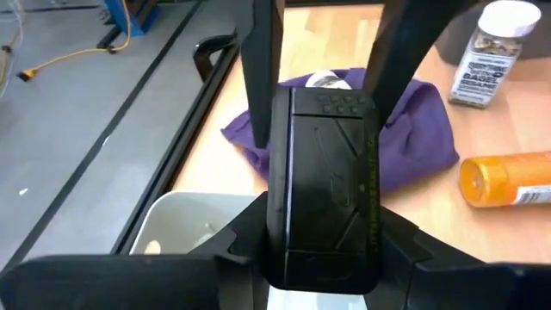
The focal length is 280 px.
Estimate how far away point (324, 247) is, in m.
0.073
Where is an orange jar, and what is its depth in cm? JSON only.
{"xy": [505, 180], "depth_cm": 23.9}
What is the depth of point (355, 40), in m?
0.454
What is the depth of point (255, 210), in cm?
8.7
